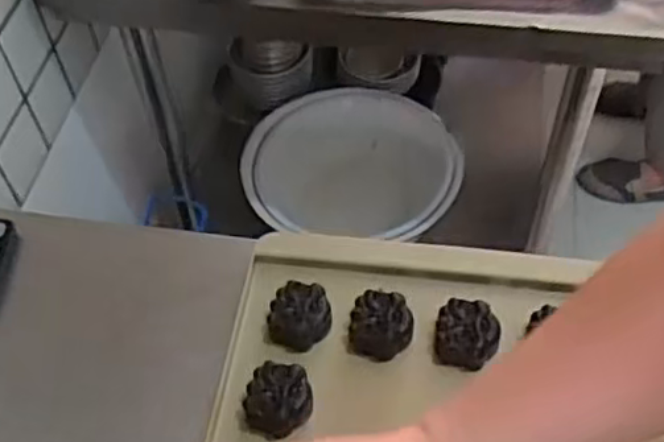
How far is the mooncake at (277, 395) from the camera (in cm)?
65.3
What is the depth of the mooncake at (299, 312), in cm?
70.1
